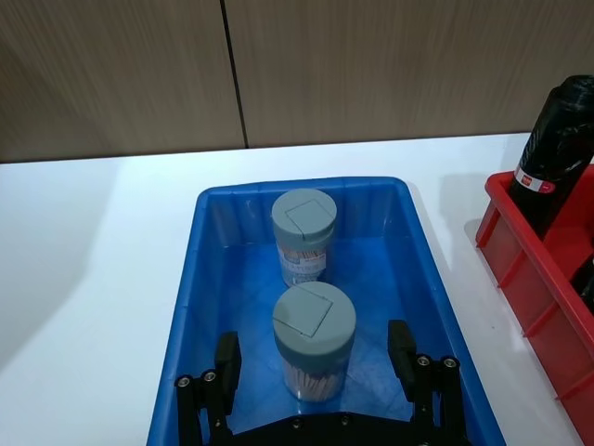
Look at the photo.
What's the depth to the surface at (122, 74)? 15.5 in
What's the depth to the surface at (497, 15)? 14.9 in
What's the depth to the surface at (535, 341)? 10.8 in
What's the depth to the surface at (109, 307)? 12.5 in
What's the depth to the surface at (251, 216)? 12.8 in
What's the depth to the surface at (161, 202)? 16.0 in
